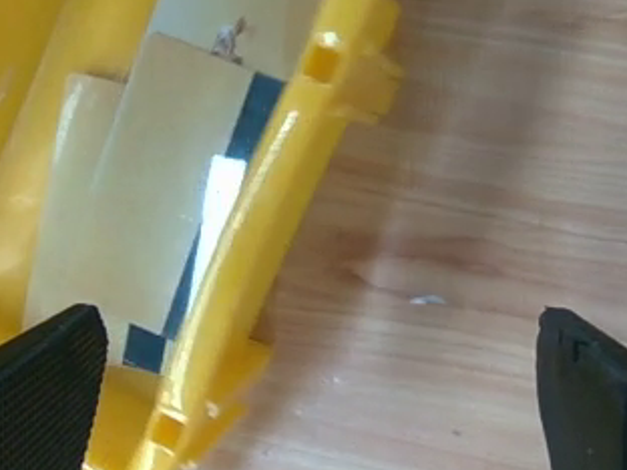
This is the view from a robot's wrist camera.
<question>Pixel x=372, y=39 and pixel x=433, y=31: which is further from the camera?</question>
<answer>pixel x=433, y=31</answer>
<question>What is the depth value of pixel x=266, y=99 in mm?</question>
<answer>252</answer>
<question>Depth estimate for pixel x=591, y=274, please. (Unit: mm)</question>
<answer>245</answer>
